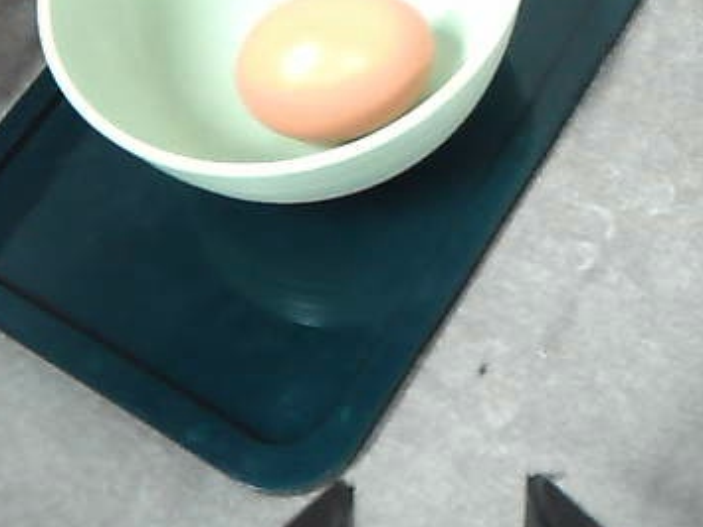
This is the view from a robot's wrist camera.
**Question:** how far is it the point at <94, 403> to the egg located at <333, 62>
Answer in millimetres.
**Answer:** 123 mm

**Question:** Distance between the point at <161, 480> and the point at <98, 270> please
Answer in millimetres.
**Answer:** 70 mm

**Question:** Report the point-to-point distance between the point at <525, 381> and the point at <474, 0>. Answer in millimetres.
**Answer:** 112 mm

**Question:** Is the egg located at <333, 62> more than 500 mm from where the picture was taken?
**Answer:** No

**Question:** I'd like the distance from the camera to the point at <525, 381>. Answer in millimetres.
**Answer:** 251 mm

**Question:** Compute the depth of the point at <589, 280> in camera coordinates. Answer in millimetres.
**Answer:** 258 mm

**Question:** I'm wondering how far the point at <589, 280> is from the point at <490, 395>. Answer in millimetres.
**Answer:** 45 mm

